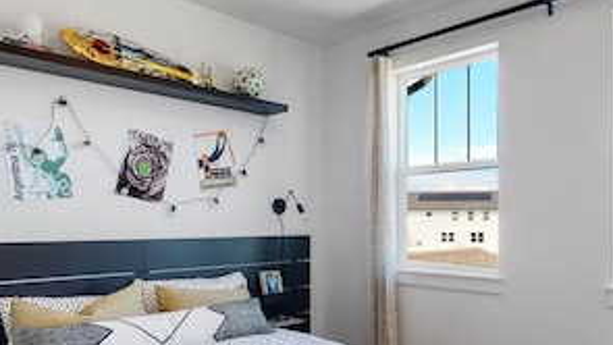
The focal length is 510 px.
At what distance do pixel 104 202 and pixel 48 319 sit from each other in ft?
2.80

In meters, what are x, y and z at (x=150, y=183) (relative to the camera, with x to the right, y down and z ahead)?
(-0.95, 0.09, 3.29)

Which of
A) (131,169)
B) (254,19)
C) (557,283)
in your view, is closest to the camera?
(557,283)

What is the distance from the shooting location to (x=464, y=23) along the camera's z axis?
323cm

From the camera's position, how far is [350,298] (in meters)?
3.89

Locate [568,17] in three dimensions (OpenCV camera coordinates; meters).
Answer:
(1.44, -0.83, 2.79)

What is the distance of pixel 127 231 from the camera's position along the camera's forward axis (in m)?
3.17

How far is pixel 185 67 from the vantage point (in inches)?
135

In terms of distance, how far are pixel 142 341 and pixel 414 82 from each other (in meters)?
2.51

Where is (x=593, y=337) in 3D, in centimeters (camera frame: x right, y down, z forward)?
(152, 88, 253)

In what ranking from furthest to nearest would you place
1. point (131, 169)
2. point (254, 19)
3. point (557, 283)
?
point (254, 19) → point (131, 169) → point (557, 283)

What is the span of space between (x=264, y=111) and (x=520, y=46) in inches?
69.4

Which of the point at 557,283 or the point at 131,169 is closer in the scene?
the point at 557,283

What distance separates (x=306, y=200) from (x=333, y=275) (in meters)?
0.64

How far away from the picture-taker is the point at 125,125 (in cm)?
322

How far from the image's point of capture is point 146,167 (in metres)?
3.28

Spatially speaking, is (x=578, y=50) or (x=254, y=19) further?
(x=254, y=19)

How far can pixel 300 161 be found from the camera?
13.5ft

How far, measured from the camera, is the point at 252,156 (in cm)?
382

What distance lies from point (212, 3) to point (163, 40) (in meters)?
0.43

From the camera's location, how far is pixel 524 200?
9.45ft

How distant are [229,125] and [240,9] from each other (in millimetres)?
783

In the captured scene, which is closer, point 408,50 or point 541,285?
point 541,285
